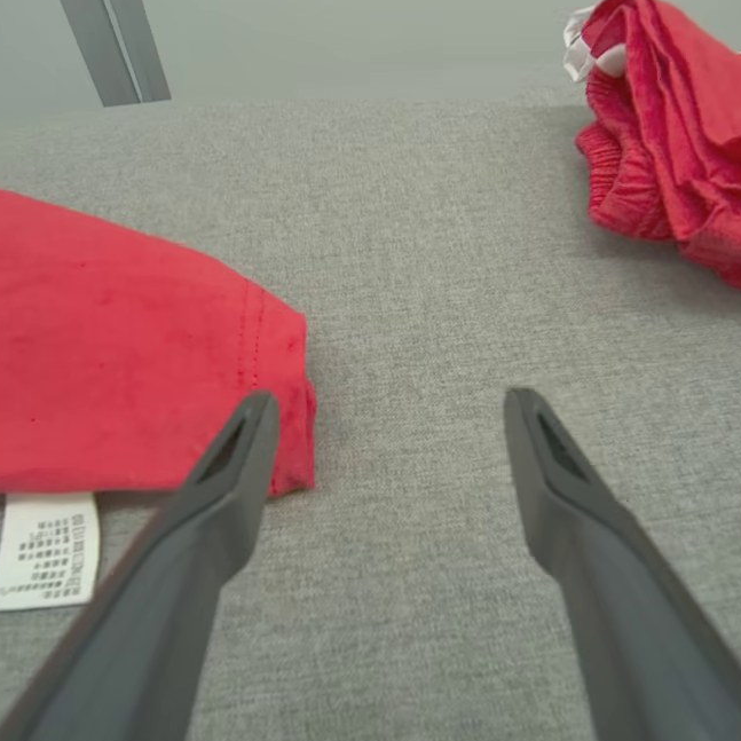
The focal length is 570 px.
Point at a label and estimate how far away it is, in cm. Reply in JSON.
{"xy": [46, 566], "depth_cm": 13.7}
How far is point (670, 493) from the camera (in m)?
0.146
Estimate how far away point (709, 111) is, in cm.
17.8
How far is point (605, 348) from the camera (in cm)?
17.7
